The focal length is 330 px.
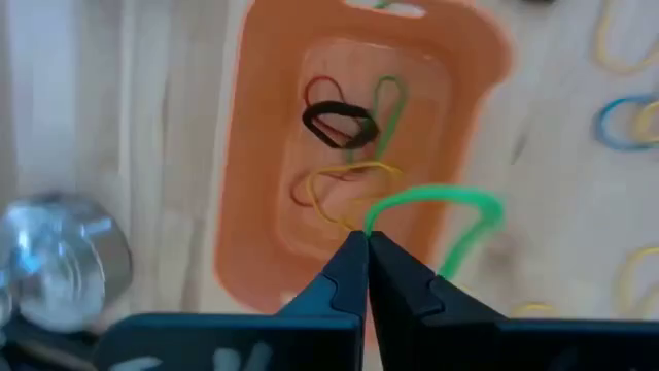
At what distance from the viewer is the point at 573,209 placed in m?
0.241

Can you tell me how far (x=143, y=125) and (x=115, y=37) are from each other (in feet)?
0.248

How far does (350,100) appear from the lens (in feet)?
0.830

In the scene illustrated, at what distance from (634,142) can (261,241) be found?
277 millimetres

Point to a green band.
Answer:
(443, 210)

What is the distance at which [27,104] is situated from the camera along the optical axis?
313 mm

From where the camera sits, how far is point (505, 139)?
9.45 inches

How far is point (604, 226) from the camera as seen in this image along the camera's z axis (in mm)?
239

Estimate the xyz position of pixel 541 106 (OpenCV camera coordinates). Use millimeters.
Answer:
(146, -58, 231)

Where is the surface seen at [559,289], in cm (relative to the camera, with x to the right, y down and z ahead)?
(17.5, 7.7, 25.4)

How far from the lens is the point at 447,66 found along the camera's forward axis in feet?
0.760

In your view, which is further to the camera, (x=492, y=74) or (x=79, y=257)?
(x=79, y=257)

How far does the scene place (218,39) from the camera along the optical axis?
26.5cm

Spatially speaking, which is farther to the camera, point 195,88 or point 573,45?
point 195,88

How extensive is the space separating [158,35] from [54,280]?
237 mm

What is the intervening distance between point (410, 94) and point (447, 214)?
9.6 cm

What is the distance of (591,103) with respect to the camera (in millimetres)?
225

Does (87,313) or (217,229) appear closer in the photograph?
(217,229)
